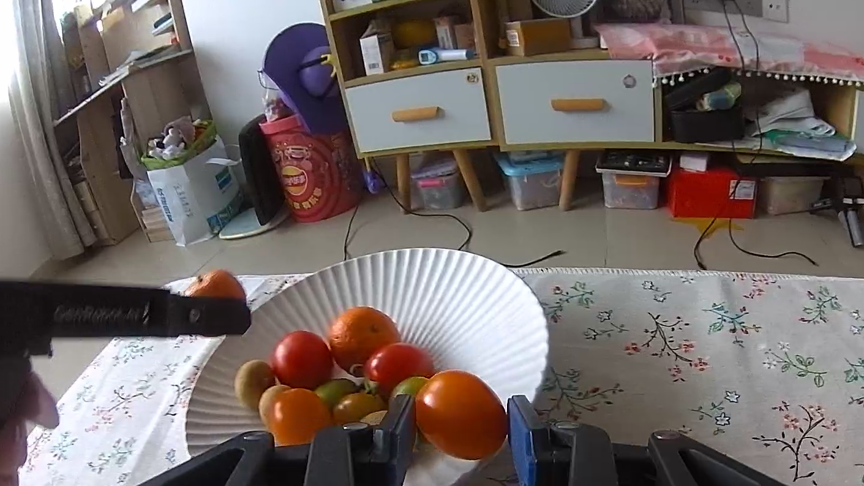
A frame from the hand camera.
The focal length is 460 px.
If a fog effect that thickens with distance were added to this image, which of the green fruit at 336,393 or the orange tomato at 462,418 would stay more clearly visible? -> The orange tomato
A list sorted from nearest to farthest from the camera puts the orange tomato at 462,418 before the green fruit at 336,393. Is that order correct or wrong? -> Correct
